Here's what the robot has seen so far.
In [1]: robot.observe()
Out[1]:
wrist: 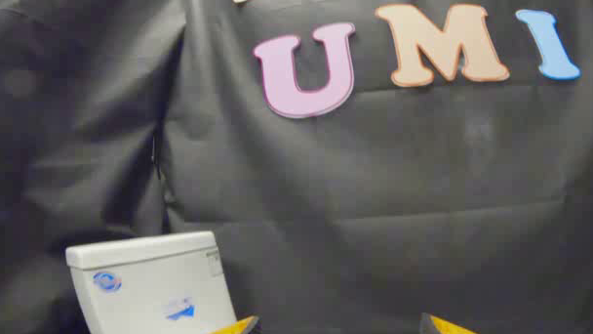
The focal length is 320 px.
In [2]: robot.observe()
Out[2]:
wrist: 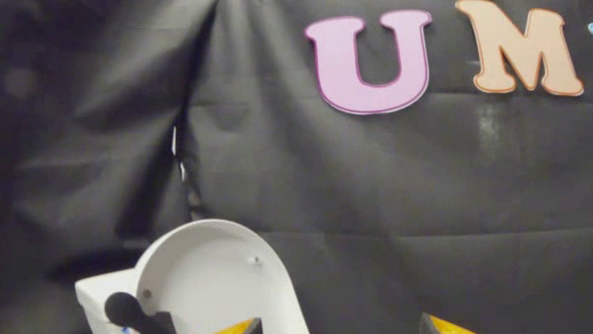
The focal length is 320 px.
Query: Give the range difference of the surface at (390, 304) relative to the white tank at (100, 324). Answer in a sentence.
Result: With the white tank at (100, 324) set to zero depth, the surface at (390, 304) sits at 36.2 cm.
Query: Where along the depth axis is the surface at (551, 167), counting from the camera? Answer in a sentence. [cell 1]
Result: The surface at (551, 167) appears at a camera distance of 66.7 cm.
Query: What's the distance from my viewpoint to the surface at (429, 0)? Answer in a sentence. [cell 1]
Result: The camera sees the surface at (429, 0) at a depth of 79.5 cm.
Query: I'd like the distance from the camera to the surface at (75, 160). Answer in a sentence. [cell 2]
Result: The z-distance from the camera to the surface at (75, 160) is 52.4 cm.
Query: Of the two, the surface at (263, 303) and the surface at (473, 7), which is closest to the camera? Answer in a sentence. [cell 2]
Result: Of the two, the surface at (263, 303) and the surface at (473, 7), the one nearest the camera is the surface at (263, 303).
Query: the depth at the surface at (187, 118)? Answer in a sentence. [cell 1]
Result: The camera sees the surface at (187, 118) at a depth of 97.5 cm.
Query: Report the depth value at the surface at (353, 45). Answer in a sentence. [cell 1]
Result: Looking through the camera, the surface at (353, 45) is about 84.7 cm away.
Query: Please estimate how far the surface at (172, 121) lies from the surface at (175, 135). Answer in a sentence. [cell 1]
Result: distance from the surface at (172, 121) to the surface at (175, 135) is roughly 5.7 cm
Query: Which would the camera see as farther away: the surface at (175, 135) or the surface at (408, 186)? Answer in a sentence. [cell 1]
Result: Comparing how far the surface at (175, 135) and the surface at (408, 186) are from the camera, the farther is the surface at (175, 135).
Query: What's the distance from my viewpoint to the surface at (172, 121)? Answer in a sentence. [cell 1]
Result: The z-distance from the camera to the surface at (172, 121) is 98.7 cm.
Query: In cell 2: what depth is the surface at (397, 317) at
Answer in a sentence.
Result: Seen from the camera, the surface at (397, 317) lies at a depth of 67.0 cm.
